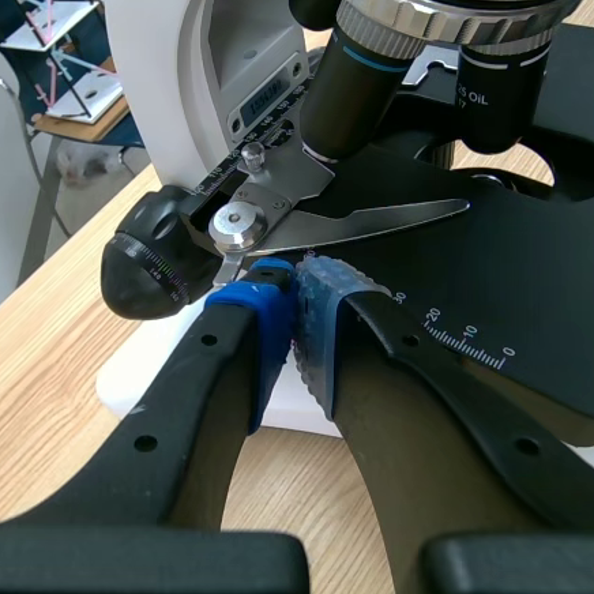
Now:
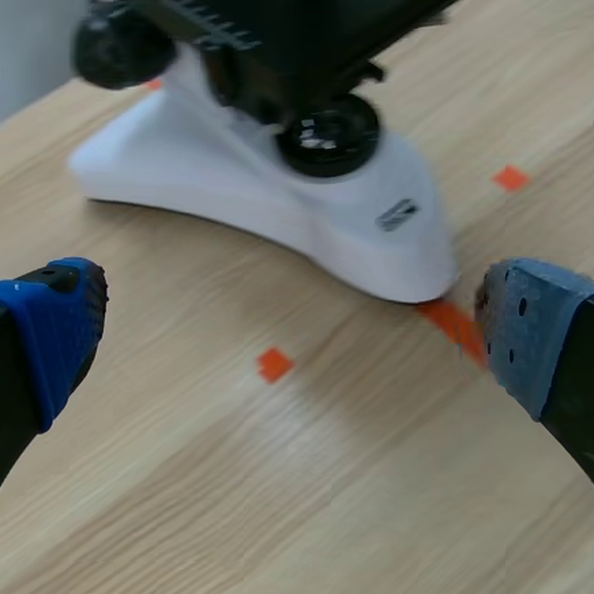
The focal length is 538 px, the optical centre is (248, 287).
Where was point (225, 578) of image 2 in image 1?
out of view
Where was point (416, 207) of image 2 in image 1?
out of view
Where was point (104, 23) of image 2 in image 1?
[142, 247]
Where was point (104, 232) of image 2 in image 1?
hidden
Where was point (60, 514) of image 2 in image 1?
out of view
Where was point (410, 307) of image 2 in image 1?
out of view
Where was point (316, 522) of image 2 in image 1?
out of view
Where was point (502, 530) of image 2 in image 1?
out of view
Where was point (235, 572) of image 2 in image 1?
out of view
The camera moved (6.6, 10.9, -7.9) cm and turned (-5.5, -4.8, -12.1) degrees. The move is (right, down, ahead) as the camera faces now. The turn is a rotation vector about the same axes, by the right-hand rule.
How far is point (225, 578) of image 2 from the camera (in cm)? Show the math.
Same point in image 1: out of view, so can't triangulate
Depth by eye ≈ 27.3 cm
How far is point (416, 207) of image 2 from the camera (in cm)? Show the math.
Same point in image 1: out of view, so can't triangulate
Depth by eye ≈ 30.9 cm
